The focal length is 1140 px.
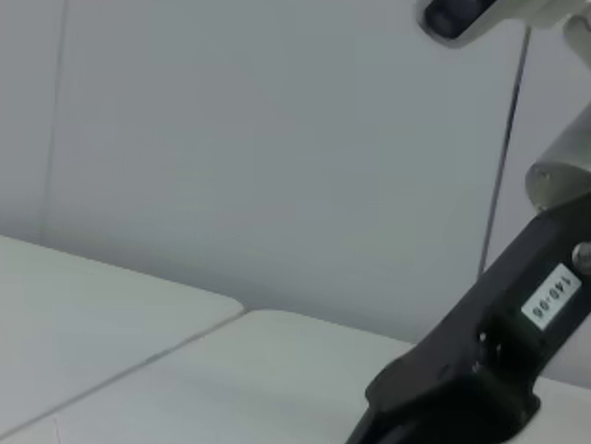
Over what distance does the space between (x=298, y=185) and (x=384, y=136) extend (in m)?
0.081

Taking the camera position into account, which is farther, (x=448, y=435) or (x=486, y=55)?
(x=486, y=55)

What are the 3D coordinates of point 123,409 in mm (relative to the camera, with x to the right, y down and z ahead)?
(-101, 111, 669)

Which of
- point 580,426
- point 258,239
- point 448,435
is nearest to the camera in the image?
point 448,435

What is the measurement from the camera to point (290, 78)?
91.5cm

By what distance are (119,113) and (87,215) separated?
9.7 centimetres

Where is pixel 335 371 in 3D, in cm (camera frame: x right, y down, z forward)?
(2.8, 10.3, 80.0)

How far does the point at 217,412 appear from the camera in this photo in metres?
0.688

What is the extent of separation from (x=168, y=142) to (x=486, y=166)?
0.260m

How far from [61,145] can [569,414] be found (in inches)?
18.64

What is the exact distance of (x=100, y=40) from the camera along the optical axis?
960 mm

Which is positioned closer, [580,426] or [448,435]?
[448,435]

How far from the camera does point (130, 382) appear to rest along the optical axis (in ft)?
2.339

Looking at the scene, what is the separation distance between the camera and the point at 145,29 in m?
0.945

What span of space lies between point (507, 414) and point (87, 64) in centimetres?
62.6

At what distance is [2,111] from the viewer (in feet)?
3.282

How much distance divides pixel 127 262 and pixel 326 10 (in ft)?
0.910

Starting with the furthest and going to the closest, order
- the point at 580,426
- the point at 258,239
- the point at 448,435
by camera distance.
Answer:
the point at 258,239
the point at 580,426
the point at 448,435

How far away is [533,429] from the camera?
0.753m

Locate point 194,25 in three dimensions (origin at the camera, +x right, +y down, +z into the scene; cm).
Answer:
(-8.2, -16.1, 93.2)

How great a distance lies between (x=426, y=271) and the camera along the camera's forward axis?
908 millimetres

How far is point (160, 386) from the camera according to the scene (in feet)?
2.344
